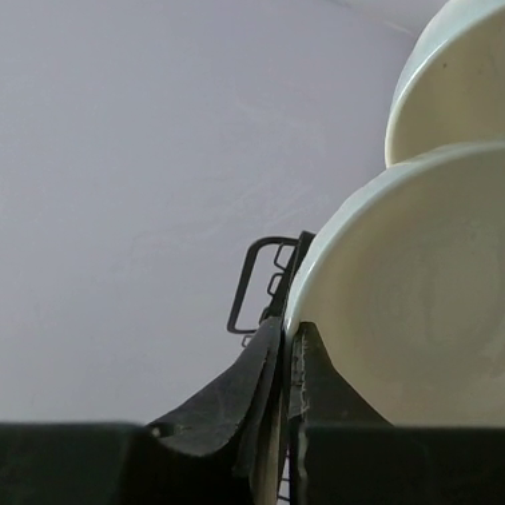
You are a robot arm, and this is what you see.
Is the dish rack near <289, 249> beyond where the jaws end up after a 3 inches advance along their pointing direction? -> Yep.
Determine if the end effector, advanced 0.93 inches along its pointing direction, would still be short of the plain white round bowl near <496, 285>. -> Nope.
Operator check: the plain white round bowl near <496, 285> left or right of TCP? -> In this image, the plain white round bowl near <496, 285> sits on the gripper's right.
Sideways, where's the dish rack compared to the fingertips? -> The side-to-side move that centers the gripper on the dish rack is 0.4 inches left.
